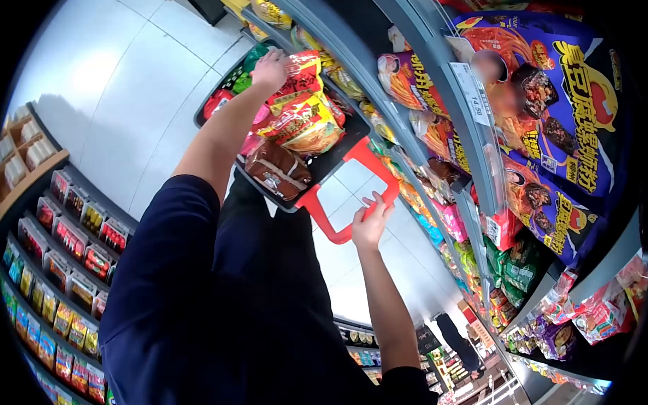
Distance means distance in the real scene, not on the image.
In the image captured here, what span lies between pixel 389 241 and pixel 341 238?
1538 mm

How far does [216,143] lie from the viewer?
248 millimetres

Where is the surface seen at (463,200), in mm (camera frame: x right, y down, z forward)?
(391, -10, 519)

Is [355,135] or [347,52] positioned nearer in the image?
[347,52]

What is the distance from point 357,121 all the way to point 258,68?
0.351m

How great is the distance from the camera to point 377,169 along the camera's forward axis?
0.544 meters

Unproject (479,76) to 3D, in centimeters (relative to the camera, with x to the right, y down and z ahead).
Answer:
(18.2, -15.1, 17.4)

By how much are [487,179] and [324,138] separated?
1.554 feet

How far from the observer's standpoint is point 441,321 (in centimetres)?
336.5

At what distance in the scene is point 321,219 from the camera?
58.3cm

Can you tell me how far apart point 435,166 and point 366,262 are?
1.210ft

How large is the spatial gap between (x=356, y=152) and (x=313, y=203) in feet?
0.646

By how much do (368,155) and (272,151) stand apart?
0.886 ft

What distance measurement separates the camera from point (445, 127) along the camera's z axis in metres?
0.430

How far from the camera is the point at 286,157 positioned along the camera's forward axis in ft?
2.055

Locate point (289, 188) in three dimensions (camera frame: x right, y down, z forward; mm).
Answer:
(-104, -43, 660)

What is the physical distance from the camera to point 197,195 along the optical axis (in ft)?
0.616

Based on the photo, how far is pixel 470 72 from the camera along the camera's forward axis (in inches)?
7.10

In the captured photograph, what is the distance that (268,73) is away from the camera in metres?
0.422
